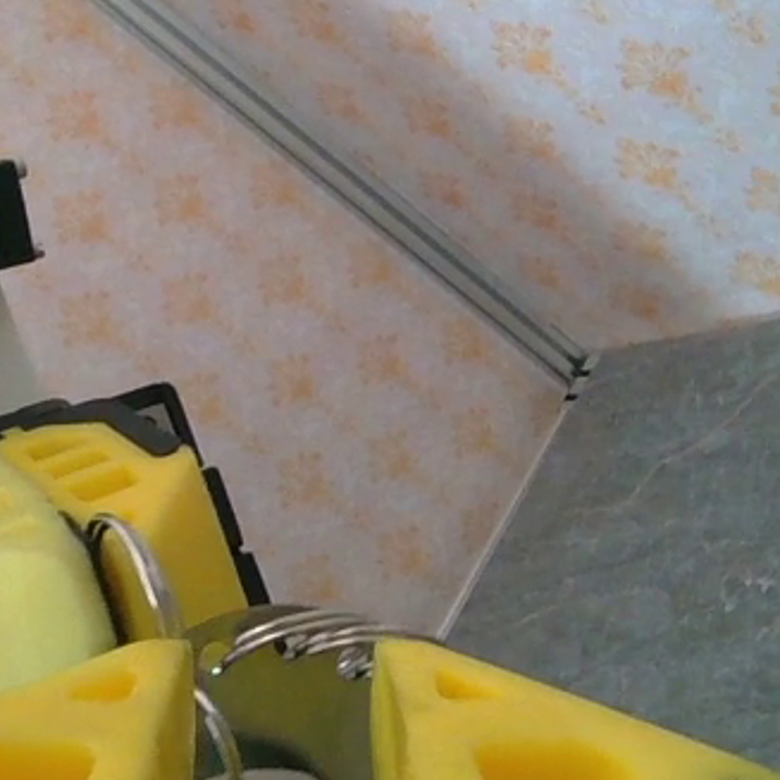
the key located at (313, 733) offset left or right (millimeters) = 3 right
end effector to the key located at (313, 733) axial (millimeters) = 9
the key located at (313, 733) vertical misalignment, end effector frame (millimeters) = 18 down
